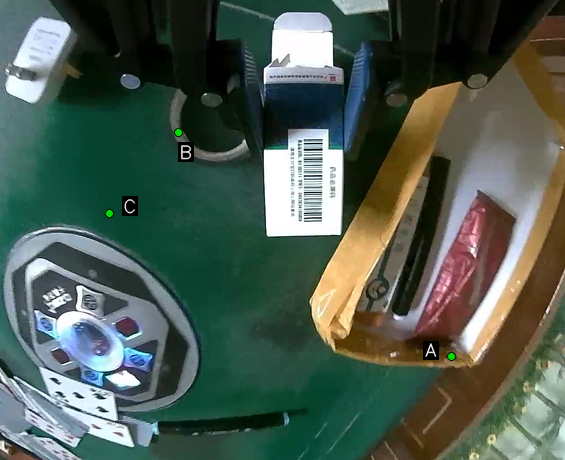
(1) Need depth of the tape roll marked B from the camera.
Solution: 5.9 inches
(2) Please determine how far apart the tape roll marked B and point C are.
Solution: 2.7 inches
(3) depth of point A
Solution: 9.1 inches
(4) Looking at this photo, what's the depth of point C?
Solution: 6.0 inches
